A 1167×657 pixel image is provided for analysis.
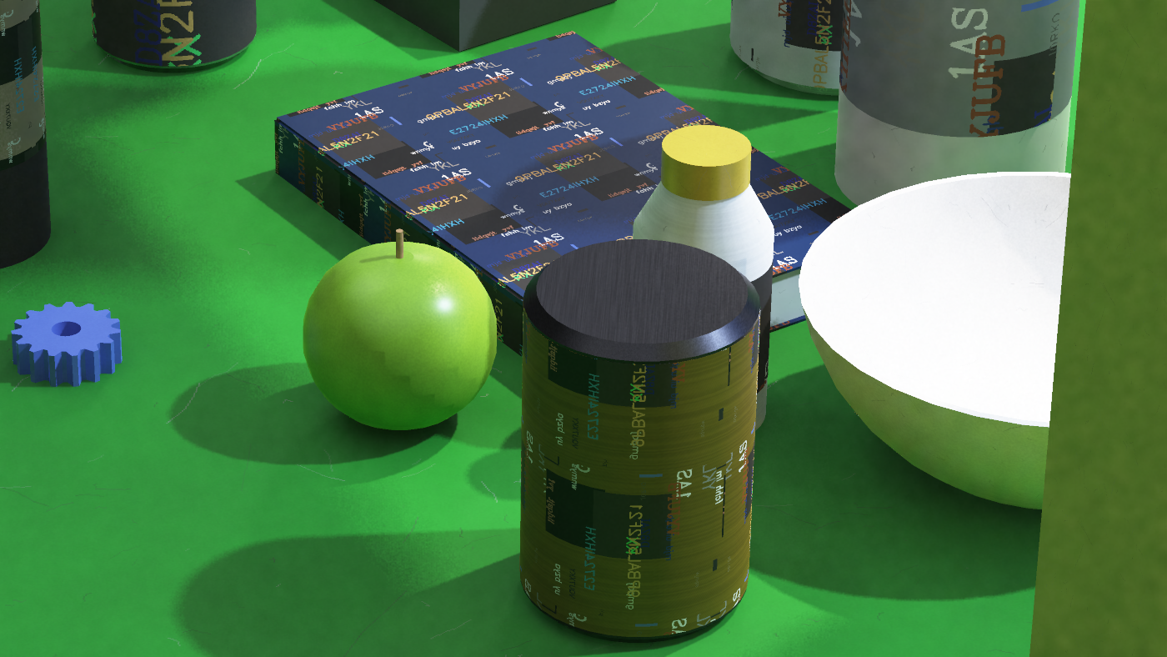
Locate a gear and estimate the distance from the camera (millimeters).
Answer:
(67,344), 1457 millimeters

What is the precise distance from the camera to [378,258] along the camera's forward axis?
1.415m

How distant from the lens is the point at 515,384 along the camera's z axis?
146.3 centimetres

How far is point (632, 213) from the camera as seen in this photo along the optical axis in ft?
5.001

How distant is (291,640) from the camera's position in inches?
52.10

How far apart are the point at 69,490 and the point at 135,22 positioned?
312 mm

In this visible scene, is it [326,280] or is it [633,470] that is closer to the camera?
[633,470]

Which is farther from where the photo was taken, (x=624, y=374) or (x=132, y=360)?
(x=132, y=360)

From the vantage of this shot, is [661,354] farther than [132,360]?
No

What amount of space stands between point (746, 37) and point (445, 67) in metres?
0.127

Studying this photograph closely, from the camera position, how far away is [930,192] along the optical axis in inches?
57.80

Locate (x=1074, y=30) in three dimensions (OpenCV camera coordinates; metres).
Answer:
(0.183, -0.111, 1.555)

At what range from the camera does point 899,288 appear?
4.798ft

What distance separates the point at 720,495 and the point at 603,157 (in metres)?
0.284

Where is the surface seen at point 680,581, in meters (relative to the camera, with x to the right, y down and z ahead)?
(0.031, 0.080, 1.312)

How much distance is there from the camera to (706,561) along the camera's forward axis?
4.311 feet

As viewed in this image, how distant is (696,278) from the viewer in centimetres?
130.7

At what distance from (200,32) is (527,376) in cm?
40.4
